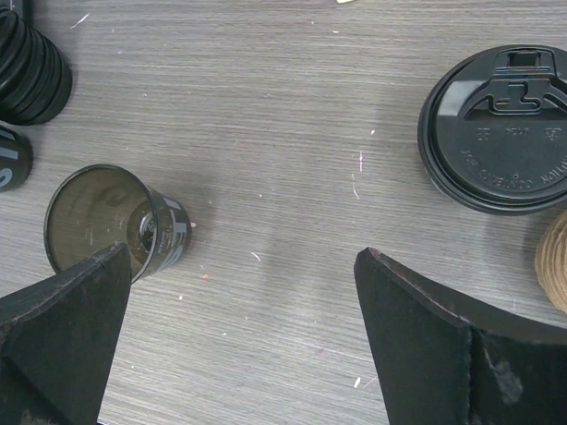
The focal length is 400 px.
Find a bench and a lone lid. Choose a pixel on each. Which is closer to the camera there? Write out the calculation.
Bench: pixel (279, 119), depth ≈ 33.8 cm
Lone lid: pixel (517, 130), depth ≈ 20.0 cm
Depths: 20.0 < 33.8
Closer to the camera: lone lid
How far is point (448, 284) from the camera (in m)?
0.293
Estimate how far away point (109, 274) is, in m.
0.127
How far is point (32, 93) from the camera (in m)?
0.358
